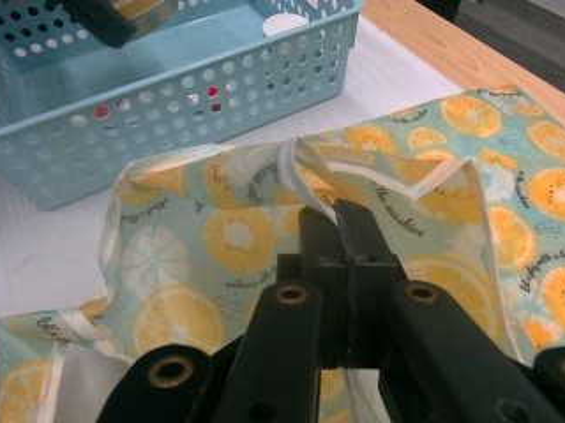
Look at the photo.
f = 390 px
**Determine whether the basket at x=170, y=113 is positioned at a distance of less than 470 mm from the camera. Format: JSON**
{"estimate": true}

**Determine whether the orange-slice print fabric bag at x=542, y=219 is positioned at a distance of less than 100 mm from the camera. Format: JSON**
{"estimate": false}

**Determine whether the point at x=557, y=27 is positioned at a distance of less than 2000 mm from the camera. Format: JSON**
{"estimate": true}

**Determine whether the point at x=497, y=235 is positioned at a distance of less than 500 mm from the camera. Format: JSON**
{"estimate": true}

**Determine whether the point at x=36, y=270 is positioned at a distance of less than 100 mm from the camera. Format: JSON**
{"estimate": false}

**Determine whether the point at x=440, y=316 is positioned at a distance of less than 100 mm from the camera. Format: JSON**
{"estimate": true}

